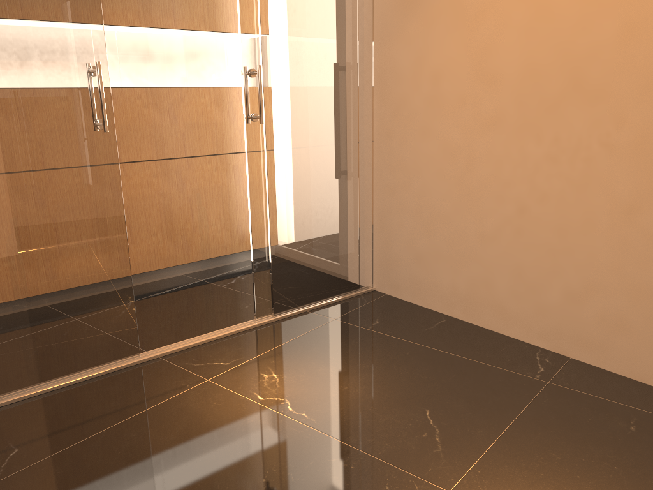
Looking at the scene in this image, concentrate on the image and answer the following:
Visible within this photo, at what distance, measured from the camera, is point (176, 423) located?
96.5 inches

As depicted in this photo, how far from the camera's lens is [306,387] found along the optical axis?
2.73m

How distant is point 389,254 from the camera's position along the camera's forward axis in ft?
12.8

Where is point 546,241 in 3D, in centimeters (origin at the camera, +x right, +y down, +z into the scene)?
(116, -2, 298)

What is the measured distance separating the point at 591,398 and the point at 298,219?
1.89 m

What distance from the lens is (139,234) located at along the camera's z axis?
13.7 feet

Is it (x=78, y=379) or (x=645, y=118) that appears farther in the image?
(x=78, y=379)

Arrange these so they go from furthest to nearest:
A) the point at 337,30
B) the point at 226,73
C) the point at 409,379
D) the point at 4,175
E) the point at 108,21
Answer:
1. the point at 226,73
2. the point at 108,21
3. the point at 337,30
4. the point at 409,379
5. the point at 4,175

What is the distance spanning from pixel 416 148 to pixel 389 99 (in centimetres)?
38

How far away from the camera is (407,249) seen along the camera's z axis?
148 inches

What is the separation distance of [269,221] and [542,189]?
1547 mm

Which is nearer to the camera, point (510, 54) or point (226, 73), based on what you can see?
point (510, 54)

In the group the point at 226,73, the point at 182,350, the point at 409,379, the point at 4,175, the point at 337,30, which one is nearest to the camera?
the point at 4,175

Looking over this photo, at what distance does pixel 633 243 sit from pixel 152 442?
232 cm

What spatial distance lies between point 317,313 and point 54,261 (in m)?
1.62

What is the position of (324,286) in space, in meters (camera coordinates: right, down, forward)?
(-0.01, 0.28, 3.78)

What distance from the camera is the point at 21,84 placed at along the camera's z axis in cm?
247

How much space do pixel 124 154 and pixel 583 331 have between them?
316cm

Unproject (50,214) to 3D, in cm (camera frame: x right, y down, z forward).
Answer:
(-129, -14, 264)

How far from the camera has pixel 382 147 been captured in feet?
12.4

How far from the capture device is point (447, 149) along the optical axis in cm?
337

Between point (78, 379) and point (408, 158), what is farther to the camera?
point (408, 158)

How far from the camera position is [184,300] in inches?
156
